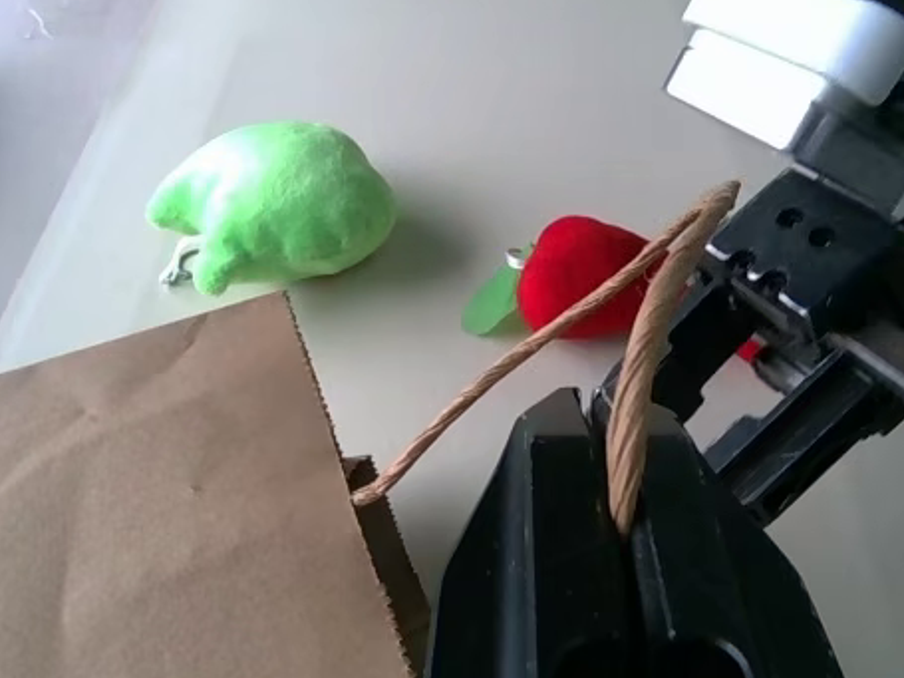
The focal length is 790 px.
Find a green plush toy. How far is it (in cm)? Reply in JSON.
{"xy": [279, 199], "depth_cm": 29.0}
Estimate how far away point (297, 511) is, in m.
0.138
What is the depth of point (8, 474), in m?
0.151
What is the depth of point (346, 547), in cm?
13.1
